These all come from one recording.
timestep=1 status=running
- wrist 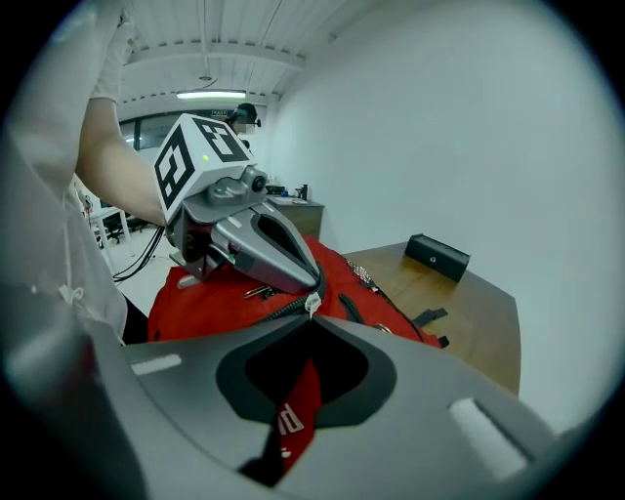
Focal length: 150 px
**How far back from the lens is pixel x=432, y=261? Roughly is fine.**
Approximately 46 cm.

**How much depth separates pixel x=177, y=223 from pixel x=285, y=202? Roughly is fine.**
Approximately 128 cm.

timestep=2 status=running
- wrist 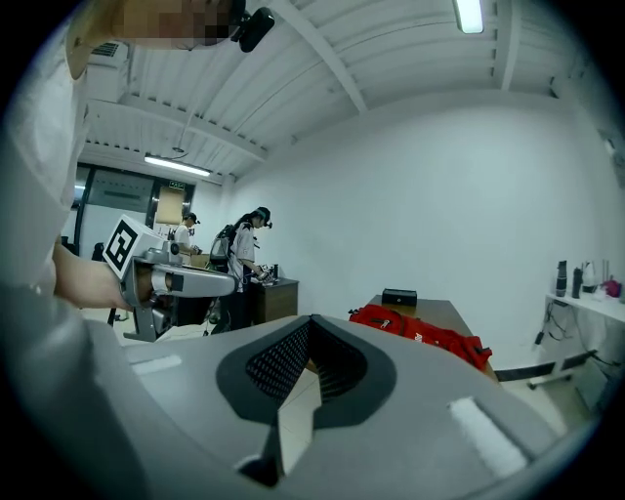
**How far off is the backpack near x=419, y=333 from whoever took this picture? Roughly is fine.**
Approximately 37 cm.

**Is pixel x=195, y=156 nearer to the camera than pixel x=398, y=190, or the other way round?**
Pixel x=398, y=190.

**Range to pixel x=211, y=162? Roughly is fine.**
Approximately 246 cm.

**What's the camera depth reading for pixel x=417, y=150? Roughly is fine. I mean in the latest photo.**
Approximately 99 cm.

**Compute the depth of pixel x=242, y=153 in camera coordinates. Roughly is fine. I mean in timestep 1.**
Approximately 14 cm.

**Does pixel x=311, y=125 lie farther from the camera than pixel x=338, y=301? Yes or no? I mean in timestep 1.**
Yes.

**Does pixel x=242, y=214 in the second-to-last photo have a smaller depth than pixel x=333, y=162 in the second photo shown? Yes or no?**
Yes.

